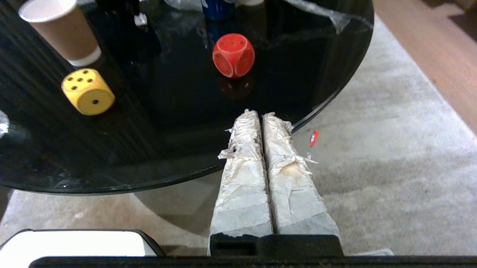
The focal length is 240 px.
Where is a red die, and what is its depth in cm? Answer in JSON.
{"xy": [234, 56], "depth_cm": 35.2}
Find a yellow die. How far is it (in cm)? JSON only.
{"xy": [87, 91], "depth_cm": 32.8}
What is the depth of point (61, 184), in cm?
30.1
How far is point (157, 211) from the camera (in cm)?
70.8
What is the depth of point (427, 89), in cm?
88.9
